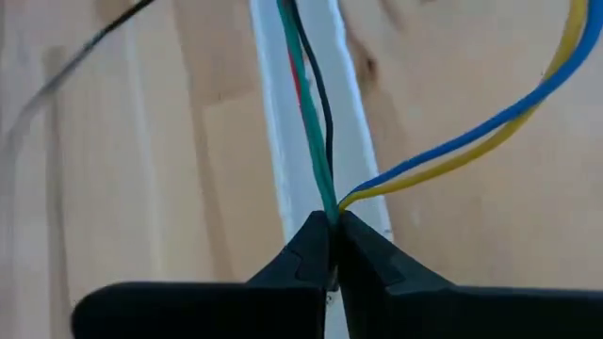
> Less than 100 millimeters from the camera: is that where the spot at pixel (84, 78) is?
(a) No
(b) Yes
a
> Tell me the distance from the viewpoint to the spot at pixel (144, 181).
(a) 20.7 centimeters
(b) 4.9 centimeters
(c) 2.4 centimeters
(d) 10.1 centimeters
a
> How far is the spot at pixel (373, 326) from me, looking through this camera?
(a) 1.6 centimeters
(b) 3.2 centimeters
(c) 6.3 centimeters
c
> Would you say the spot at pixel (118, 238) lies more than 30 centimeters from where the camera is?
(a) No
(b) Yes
a
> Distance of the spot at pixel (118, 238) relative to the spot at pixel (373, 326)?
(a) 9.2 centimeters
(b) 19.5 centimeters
b
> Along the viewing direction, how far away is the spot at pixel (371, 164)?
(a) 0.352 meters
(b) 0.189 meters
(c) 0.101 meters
b
